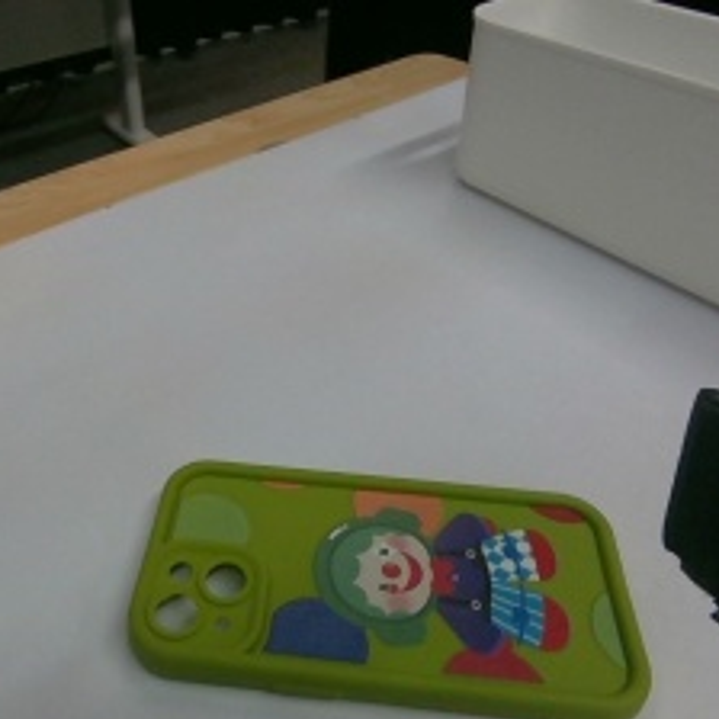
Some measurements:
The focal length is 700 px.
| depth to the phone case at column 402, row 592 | 21.4 cm |
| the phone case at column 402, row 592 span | 14.9 cm |
